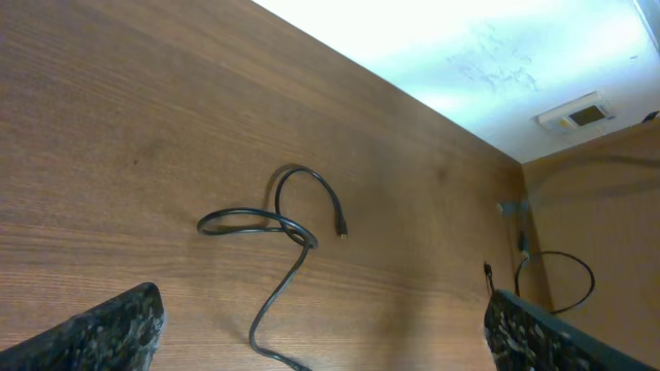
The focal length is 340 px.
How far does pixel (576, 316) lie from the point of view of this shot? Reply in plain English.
Estimated at 83.6 centimeters.
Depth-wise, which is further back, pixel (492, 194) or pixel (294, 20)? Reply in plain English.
Pixel (492, 194) is further.
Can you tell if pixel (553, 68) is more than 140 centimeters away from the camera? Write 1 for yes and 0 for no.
0
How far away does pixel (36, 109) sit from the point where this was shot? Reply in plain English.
Maybe 30.6 centimeters.
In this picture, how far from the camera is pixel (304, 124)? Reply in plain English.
It's 51.0 centimeters away.
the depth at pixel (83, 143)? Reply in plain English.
Roughly 32.1 centimeters from the viewpoint.
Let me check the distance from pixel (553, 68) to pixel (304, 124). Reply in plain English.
The distance is about 51.5 centimeters.
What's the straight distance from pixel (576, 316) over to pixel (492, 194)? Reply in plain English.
It's about 37.6 centimeters.
